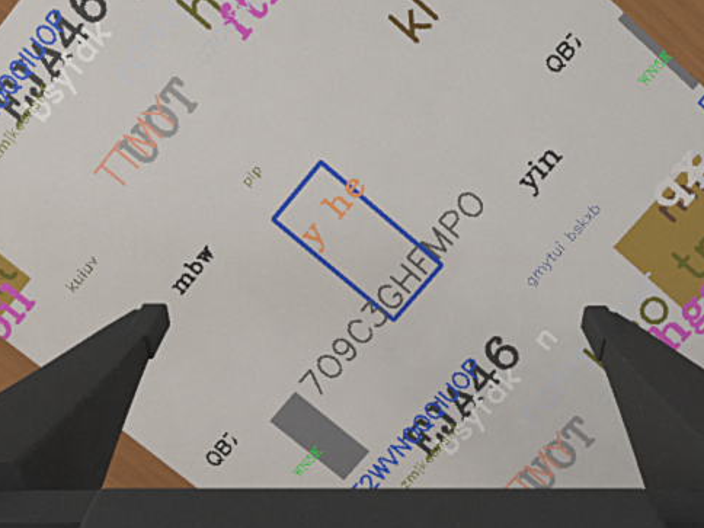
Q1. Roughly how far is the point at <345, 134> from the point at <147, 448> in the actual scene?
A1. 0.126 meters

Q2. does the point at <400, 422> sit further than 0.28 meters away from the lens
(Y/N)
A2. N

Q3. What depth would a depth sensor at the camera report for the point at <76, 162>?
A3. 0.209 meters

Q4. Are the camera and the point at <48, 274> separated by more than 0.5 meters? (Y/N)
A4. N

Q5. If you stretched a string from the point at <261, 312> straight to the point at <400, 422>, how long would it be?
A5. 0.060 meters

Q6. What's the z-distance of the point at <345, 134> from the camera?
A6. 0.203 meters

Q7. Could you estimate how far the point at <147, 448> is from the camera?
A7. 0.223 meters

